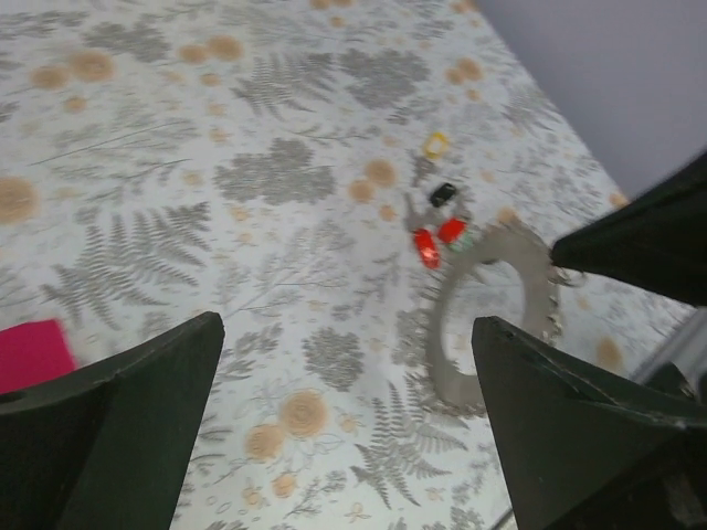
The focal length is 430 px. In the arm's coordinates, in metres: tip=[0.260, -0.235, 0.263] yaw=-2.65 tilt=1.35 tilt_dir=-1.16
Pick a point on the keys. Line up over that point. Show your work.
Keys: at (425, 248)
Spot straight below the gripper: (245, 418)
Offset right in the image ≈ 0.175 m
Offset up in the image ≈ 0.190 m
Image right, in the arm's axes = (cos(yaw), sin(yaw)) = (cos(-2.65), sin(-2.65)) = (-0.882, -0.472)
Image up, in the arm's axes = (-sin(yaw), cos(yaw)) = (0.472, -0.882)
Move = offset right × image right + offset up × image up = 0.175 × (-0.882, -0.472) + 0.190 × (0.472, -0.882) = (-0.065, -0.250) m
Target = tip + move = (0.260, -0.235) + (-0.065, -0.250) = (0.195, -0.485) m
Length of the move = √((-0.065)² + (-0.250)²) = 0.258 m
Lined up before the move (within 0.02 m)? 0.258 ≥ 0.02, so no
